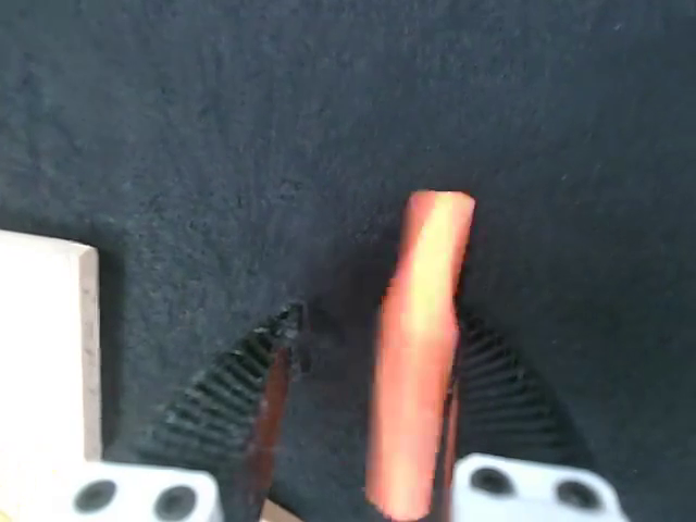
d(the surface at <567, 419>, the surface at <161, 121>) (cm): 10.0
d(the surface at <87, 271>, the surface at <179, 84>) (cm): 4.9
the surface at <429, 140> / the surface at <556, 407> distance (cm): 5.9
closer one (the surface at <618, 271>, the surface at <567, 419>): surface at <567, 419>
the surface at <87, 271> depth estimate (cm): 11.6
